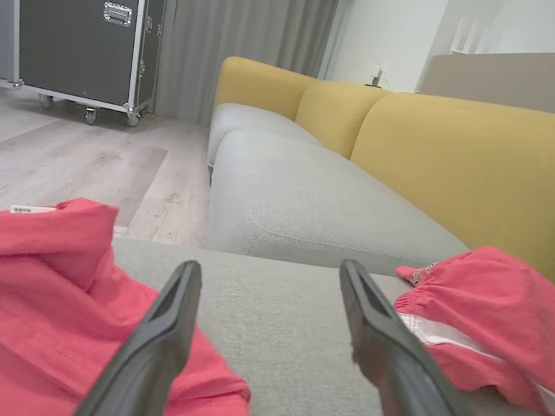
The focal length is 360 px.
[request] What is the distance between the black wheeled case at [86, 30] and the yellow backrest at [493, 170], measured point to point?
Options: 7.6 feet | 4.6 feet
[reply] 7.6 feet
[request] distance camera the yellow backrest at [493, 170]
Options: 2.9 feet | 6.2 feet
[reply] 2.9 feet
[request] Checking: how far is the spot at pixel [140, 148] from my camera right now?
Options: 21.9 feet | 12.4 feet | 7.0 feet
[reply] 7.0 feet
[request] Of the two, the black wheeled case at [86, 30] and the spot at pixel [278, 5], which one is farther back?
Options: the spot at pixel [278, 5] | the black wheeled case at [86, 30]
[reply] the spot at pixel [278, 5]
